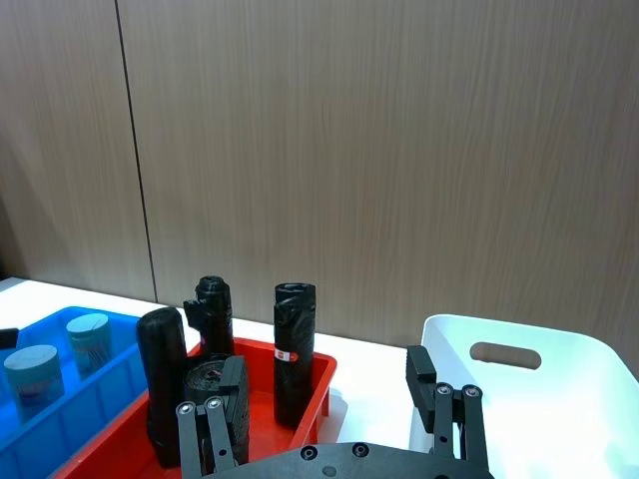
Input: farther from camera: point (x=174, y=395) or point (x=452, y=260)? Reply in plain English.
Output: Of point (x=174, y=395) and point (x=452, y=260), the more remote from the camera is point (x=452, y=260).
Input: How far does point (x=356, y=91) lie from the point of view of this shot? Reply in plain English.
Output: From the viewpoint of this photo, point (x=356, y=91) is 52.0 centimetres away.
Input: Please compute the straight-line distance between point (x=96, y=447) and point (x=531, y=310). Reply in plain English.
Output: From point (x=96, y=447) to point (x=531, y=310) it is 52.9 centimetres.
Input: Would you say point (x=531, y=310) or point (x=96, y=447) is farther from the camera? Reply in plain English.
Output: Out of point (x=531, y=310) and point (x=96, y=447), the one further from the camera is point (x=531, y=310).
